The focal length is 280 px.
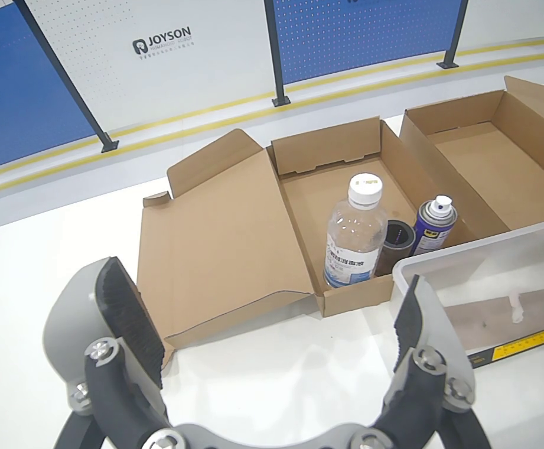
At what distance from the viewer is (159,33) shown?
2016mm

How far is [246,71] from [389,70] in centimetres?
121.4

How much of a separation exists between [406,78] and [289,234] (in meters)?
2.589

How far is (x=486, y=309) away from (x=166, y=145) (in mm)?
2374

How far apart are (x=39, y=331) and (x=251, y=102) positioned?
7.879 ft

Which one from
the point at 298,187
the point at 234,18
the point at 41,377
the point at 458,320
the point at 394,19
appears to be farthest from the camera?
the point at 394,19

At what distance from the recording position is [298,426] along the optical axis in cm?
29.2

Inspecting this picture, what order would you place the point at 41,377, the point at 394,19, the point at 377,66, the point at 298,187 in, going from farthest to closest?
the point at 377,66, the point at 394,19, the point at 298,187, the point at 41,377

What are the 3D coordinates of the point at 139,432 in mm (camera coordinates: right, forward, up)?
(-32, 61, -50)

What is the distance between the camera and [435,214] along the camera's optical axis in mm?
337

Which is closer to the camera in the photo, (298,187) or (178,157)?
(298,187)

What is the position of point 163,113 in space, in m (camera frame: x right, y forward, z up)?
(-0.888, 2.412, 0.907)

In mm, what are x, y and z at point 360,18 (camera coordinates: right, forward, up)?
(647, 2201, 1508)

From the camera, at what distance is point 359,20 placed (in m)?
2.210

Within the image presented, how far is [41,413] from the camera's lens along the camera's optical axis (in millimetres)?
334

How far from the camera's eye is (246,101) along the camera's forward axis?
8.160 feet

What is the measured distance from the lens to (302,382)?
1.061 ft

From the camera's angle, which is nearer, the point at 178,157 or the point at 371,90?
the point at 178,157

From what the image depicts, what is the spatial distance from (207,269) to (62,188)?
235.1cm

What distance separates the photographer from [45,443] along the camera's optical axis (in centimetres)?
30.8

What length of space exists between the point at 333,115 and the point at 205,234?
79.38 inches

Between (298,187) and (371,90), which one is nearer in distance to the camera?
(298,187)

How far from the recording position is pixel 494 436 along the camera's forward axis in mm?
259
